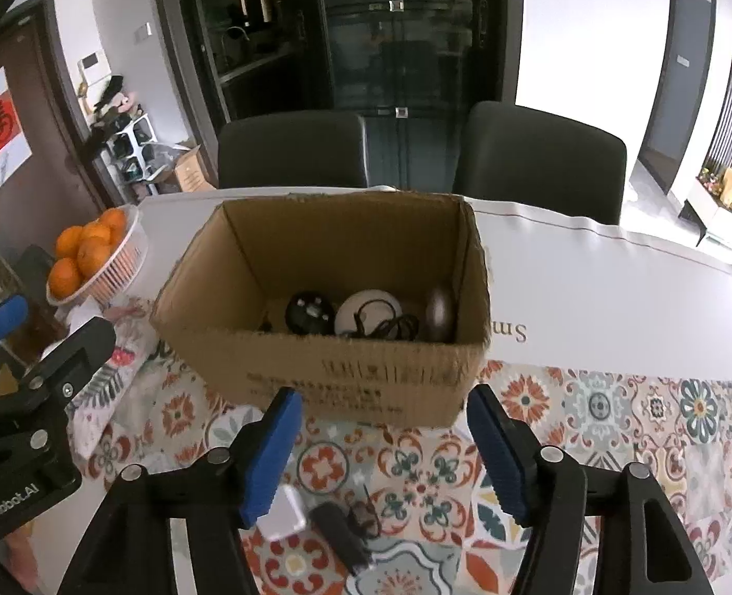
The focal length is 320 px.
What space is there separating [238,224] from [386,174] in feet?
4.549

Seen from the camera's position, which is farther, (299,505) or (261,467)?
(299,505)

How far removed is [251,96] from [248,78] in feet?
0.450

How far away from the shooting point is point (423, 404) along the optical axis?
0.220m

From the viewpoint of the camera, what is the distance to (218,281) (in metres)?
0.289

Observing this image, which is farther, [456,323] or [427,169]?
[427,169]

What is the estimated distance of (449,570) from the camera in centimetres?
19.1

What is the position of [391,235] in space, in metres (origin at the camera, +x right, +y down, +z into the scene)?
(0.023, -0.056, 0.288)

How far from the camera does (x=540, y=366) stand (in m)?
0.303

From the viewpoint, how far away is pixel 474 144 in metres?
0.596

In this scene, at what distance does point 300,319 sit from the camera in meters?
0.324

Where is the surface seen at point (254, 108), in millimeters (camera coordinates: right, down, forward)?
(-772, -1285, 1820)

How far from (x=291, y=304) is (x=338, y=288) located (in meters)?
0.056

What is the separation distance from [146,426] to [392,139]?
1.462 metres

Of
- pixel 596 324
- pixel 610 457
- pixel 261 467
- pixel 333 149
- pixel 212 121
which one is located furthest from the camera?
pixel 212 121

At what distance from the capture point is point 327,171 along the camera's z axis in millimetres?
579

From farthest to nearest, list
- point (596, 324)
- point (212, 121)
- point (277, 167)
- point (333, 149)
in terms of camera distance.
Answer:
point (212, 121) > point (277, 167) > point (333, 149) > point (596, 324)

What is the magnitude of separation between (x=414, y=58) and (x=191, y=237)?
1.136 metres

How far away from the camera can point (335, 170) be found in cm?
57.3

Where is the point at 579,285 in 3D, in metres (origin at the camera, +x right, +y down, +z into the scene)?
(0.286, -0.018, 0.363)

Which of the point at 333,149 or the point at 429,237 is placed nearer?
the point at 429,237

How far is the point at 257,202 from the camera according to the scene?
27.9 cm

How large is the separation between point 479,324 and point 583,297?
0.274m
